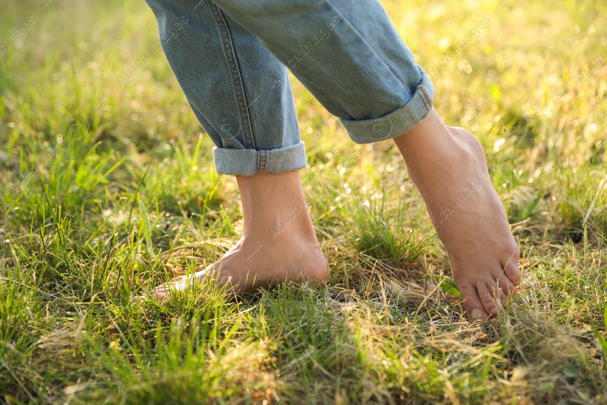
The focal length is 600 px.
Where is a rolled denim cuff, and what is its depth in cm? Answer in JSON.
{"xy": [394, 118], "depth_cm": 76.4}
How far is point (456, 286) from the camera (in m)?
0.930
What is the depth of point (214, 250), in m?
1.058
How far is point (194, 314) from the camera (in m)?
0.844
